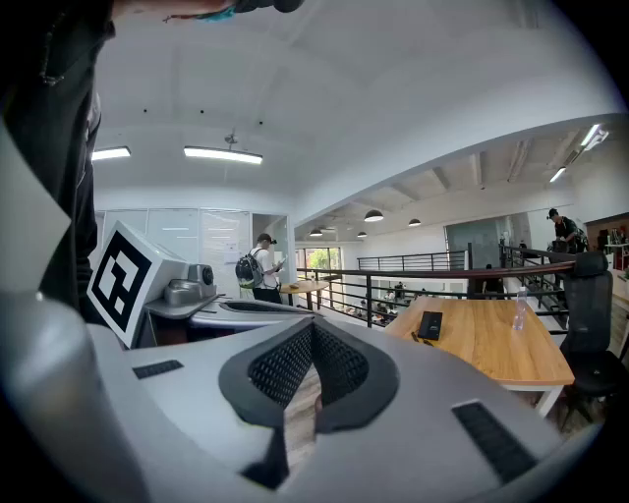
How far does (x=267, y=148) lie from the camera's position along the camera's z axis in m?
2.79

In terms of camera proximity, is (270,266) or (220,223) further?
(220,223)

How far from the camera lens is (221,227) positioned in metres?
2.77

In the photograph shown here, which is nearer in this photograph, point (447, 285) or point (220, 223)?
point (220, 223)

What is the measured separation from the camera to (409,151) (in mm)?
1356

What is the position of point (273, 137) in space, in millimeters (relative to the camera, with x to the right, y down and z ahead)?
(-834, -2182, 2512)

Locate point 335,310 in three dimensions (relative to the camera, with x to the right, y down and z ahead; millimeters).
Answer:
(372, 1204, 2635)

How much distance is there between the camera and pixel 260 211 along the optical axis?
10.616 ft

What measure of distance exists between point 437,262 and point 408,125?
20.859 feet

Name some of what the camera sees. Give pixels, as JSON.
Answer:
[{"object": "office chair", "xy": [590, 315]}, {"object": "water bottle", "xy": [521, 308]}]

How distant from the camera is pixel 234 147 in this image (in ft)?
8.42

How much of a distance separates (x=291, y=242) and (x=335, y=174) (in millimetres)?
1889

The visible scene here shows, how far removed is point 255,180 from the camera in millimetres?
3205

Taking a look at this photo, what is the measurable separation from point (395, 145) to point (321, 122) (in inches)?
62.05

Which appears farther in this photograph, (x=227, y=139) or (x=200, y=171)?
(x=200, y=171)

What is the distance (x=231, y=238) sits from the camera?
2.86 m

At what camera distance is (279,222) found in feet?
12.48

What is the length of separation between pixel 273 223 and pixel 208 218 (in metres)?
1.60
